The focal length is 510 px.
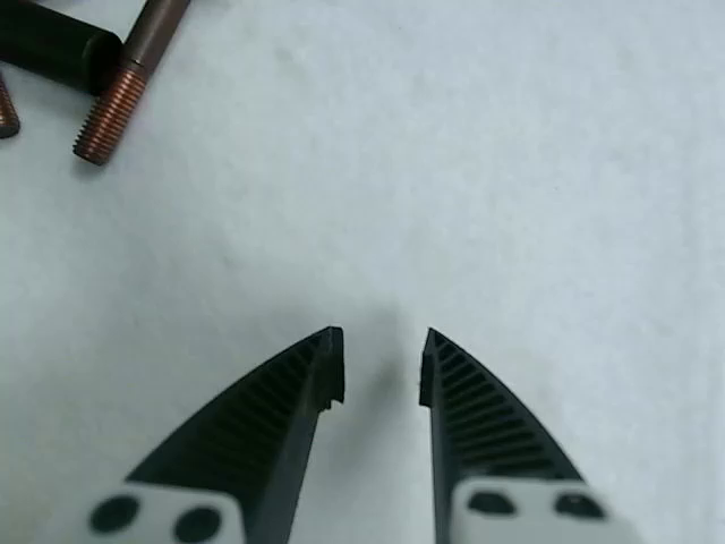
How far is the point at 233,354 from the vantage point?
0.510ft

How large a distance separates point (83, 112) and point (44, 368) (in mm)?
80

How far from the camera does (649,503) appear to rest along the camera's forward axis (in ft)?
0.49

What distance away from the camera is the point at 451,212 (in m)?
0.15

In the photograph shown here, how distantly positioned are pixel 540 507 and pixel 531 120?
0.12 meters

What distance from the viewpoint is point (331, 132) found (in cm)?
15.7

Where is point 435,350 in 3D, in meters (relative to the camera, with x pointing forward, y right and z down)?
(0.123, 0.018, 0.020)

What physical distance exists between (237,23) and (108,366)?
0.11 m

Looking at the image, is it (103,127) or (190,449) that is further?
(103,127)

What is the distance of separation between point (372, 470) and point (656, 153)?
12.5 centimetres

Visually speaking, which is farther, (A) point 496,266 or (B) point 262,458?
(A) point 496,266

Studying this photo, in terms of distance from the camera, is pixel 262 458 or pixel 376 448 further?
pixel 376 448

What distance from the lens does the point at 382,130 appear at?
15.7 cm

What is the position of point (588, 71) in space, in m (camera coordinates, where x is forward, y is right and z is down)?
(0.151, 0.067, -0.057)

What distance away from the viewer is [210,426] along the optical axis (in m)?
0.10

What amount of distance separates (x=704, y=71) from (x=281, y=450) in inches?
6.14

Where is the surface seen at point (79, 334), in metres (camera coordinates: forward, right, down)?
(0.157, -0.085, 0.021)

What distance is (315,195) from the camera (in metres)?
0.16

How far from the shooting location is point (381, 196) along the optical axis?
155 mm

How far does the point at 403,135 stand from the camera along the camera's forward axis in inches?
6.16

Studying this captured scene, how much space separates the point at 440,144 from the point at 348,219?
0.118 ft
